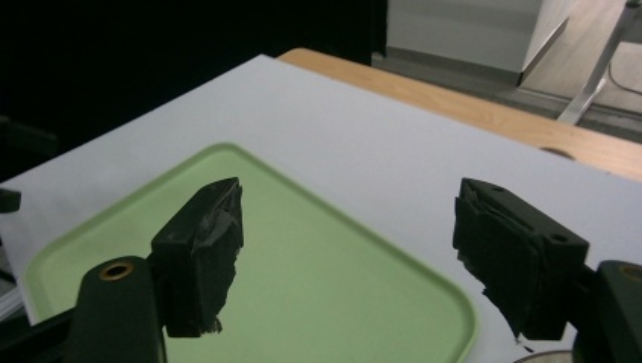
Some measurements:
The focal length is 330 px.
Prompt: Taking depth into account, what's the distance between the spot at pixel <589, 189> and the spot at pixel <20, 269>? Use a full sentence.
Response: Going straight from the spot at pixel <589, 189> to the spot at pixel <20, 269> covers 608 mm.

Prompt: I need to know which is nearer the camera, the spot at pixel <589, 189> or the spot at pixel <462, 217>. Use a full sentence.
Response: Of the two, the spot at pixel <589, 189> and the spot at pixel <462, 217>, the one nearest the camera is the spot at pixel <462, 217>.

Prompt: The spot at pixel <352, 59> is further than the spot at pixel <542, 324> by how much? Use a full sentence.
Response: The additional distance from the camera to the spot at pixel <352, 59>, beyond the spot at pixel <542, 324>, is 1430 mm.

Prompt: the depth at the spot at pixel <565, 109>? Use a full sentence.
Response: The spot at pixel <565, 109> has a depth from the camera of 1399 mm.

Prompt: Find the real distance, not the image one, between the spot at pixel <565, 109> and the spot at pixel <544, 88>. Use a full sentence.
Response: The direct distance between the spot at pixel <565, 109> and the spot at pixel <544, 88> works out to 242 mm.

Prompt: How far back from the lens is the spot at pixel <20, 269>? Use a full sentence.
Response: The spot at pixel <20, 269> appears at a camera distance of 352 mm.

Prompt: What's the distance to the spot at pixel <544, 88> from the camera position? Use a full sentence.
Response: The z-distance from the camera to the spot at pixel <544, 88> is 1588 mm.

